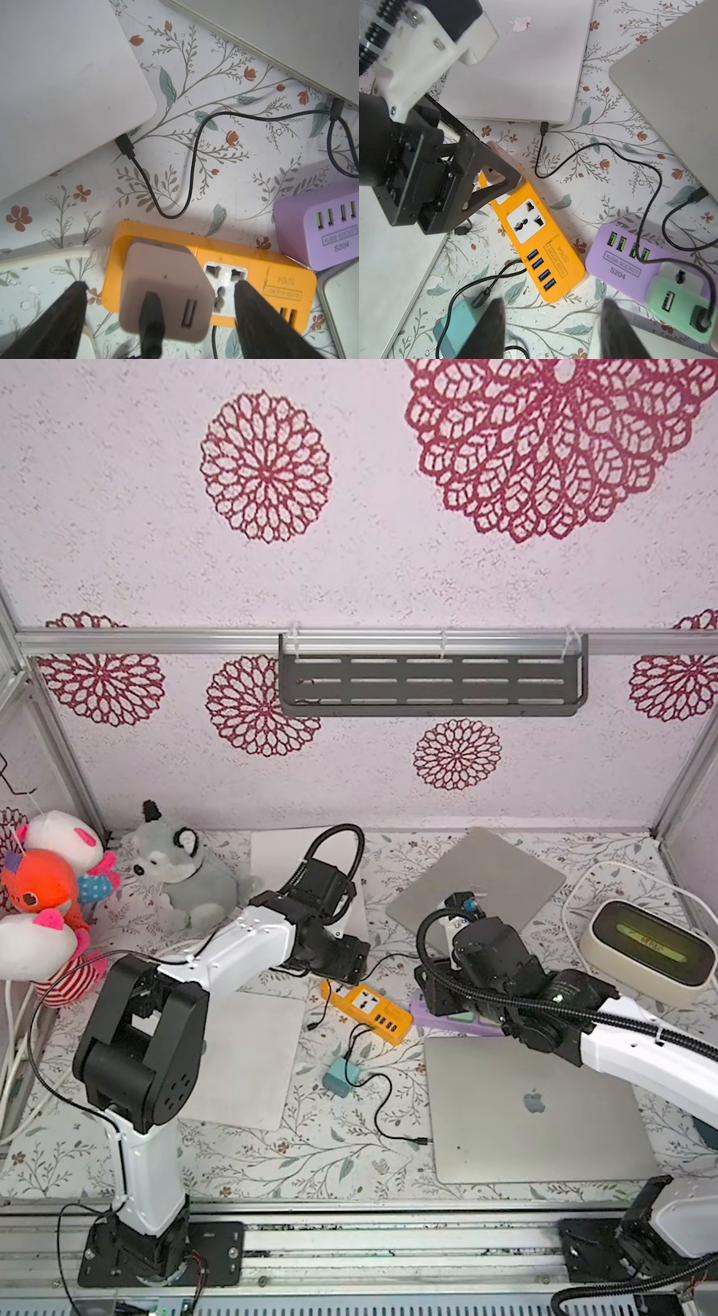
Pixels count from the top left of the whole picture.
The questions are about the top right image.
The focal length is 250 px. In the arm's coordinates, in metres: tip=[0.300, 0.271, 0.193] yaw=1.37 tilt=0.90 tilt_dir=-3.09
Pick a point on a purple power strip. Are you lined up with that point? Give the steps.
Purple power strip: pixel (623, 267)
Going straight down, the gripper lands at: (604, 297)
Gap right in the picture ≈ 0.022 m
Gap up in the picture ≈ 0.025 m
Picture right, in the arm's axes = (cos(yaw), sin(yaw)) = (cos(1.37), sin(1.37)) = (0.199, 0.980)
Picture up, in the arm's axes = (-sin(yaw), cos(yaw)) = (-0.980, 0.199)
Move = gap right * picture right + gap up * picture up = 0.022 * (0.199, 0.980) + 0.025 * (-0.980, 0.199) = (-0.020, 0.027) m
New position = tip + move = (0.300, 0.271) + (-0.020, 0.027) = (0.280, 0.298) m
Distance to move = sqrt((-0.020)^2 + 0.027^2) = 0.034 m
Lined up (within 0.02 m)? 0.034 >= 0.02, so no
